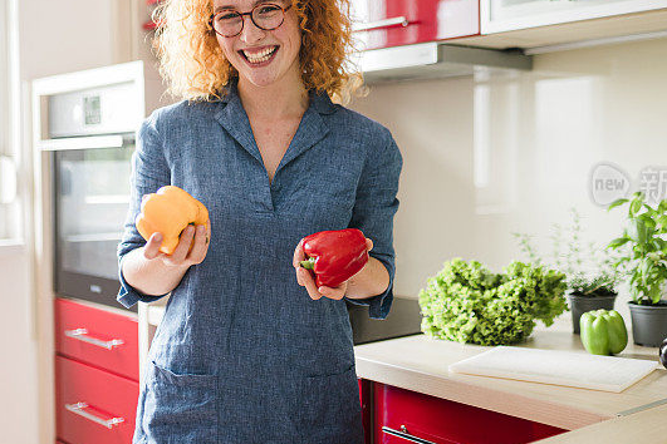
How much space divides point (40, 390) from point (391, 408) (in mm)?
1514

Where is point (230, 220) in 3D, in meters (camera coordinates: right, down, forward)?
(-0.16, 0.00, 1.40)

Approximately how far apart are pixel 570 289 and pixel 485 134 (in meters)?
0.46

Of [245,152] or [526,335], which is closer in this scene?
[245,152]

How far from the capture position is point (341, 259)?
4.12 ft

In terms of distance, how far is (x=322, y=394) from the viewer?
141cm

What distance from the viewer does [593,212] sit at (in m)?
1.98

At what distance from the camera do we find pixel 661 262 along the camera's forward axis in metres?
1.81

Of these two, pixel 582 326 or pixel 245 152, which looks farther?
pixel 582 326

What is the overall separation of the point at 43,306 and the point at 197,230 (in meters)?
1.64

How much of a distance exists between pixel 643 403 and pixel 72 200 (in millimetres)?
1800

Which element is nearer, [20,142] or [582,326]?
[582,326]

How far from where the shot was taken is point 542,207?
2078mm

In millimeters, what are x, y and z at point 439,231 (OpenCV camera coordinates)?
(281, 25, 2342)

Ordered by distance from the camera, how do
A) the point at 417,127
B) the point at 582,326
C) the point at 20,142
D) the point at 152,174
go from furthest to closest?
the point at 20,142
the point at 417,127
the point at 582,326
the point at 152,174

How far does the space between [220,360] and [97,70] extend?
4.04ft

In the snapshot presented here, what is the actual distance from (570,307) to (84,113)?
142 centimetres

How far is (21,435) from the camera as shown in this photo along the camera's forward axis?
2.83 m

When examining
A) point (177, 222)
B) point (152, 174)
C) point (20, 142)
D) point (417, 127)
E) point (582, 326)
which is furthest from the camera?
point (20, 142)

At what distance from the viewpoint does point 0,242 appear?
9.06 ft

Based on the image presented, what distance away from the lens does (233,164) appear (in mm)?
1419

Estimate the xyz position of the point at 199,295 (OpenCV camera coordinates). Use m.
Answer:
(-0.21, 0.11, 1.40)

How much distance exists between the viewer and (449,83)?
227 cm
